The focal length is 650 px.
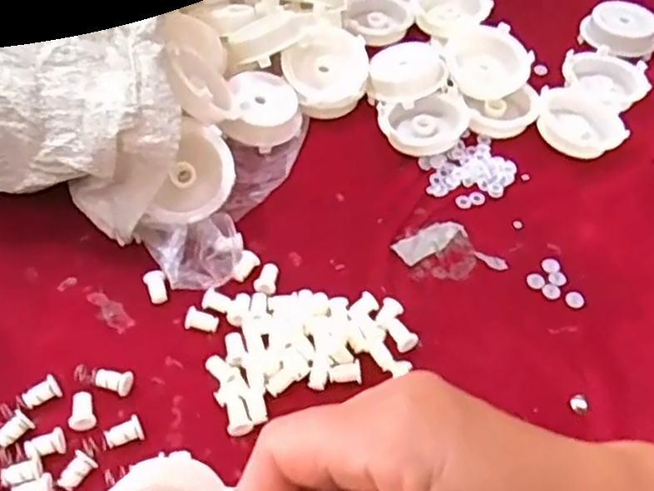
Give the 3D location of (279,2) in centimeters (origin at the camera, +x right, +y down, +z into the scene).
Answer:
(-3.6, -18.4, 49.4)

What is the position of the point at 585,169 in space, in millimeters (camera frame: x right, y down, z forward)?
(169, -50, 426)

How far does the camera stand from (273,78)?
17.17 inches

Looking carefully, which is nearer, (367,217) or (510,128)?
(367,217)

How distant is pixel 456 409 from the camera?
196 millimetres

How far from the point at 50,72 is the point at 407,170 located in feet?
0.71

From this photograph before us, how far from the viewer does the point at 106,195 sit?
1.208 feet

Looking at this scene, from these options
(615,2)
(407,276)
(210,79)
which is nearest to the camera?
(407,276)

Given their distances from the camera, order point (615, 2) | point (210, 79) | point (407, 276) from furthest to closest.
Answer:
point (615, 2) → point (210, 79) → point (407, 276)

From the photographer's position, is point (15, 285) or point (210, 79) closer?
point (15, 285)

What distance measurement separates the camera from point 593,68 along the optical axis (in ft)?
1.58

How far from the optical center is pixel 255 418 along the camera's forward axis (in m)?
0.31

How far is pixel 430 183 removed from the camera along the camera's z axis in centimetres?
41.4

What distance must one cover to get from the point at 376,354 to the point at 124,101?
181 mm

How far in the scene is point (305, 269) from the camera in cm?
37.0

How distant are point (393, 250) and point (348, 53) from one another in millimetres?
159

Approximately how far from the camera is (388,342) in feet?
1.10

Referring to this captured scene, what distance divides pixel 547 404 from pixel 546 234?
113mm

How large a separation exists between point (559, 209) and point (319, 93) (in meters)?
0.17

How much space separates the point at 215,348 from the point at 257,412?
0.04 m

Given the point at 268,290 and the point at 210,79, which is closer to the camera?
the point at 268,290

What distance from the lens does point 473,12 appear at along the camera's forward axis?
496 millimetres

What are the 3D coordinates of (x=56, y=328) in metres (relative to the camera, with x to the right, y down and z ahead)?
(-0.142, 0.044, 0.345)
